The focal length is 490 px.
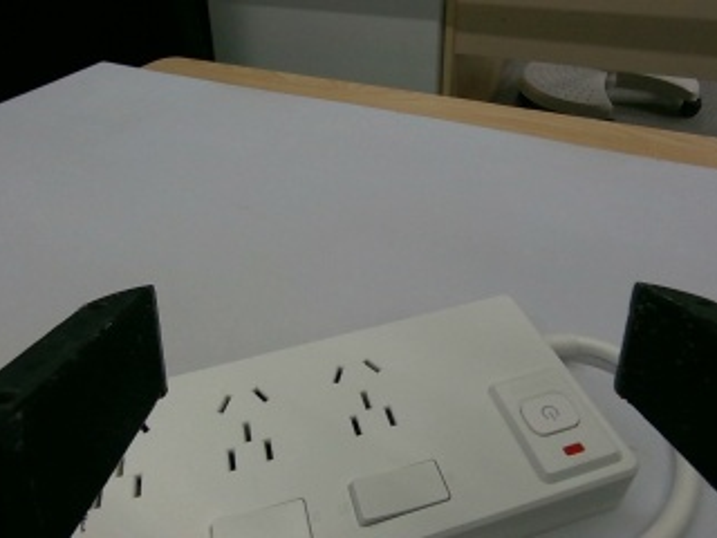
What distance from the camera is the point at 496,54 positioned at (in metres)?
1.317

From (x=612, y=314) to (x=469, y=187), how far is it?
0.422 feet

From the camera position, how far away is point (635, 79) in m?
1.689

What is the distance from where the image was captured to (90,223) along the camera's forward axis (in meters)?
0.318

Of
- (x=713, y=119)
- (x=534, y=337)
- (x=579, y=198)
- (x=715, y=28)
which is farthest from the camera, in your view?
(x=713, y=119)

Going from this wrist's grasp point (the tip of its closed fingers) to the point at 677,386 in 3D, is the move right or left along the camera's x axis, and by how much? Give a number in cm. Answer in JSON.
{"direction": "right", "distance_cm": 4.8}

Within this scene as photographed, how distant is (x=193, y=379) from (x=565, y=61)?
4.418ft

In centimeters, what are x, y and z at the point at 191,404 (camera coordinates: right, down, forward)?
(-6.2, 5.0, 17.8)

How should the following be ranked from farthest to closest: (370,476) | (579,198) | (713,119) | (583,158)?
(713,119) > (583,158) > (579,198) > (370,476)

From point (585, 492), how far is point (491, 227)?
6.63 inches

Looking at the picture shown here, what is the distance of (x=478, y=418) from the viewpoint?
170 mm

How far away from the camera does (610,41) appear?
3.886 ft

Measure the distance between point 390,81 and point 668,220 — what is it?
1.263 m

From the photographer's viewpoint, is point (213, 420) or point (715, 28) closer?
point (213, 420)

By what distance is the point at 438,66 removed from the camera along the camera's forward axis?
4.498 ft

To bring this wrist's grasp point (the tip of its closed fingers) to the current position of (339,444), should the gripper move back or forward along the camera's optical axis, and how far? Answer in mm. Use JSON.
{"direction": "forward", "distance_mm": 51}

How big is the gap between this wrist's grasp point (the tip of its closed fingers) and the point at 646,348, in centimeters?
5.2

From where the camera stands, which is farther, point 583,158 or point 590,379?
point 583,158

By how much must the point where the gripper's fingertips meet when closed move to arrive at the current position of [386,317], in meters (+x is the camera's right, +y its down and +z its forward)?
(0.008, 0.017, 0.128)

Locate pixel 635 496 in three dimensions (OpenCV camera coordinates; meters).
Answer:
(0.096, 0.079, 0.171)

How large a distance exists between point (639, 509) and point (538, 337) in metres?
0.066

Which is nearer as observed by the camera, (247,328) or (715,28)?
(247,328)

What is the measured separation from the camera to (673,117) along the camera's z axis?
1618mm

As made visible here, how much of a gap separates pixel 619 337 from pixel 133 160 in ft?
1.176

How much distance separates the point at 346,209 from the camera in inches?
12.37

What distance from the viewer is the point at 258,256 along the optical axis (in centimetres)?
28.2

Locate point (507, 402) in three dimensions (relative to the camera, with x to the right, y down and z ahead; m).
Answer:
(0.052, 0.047, 0.171)
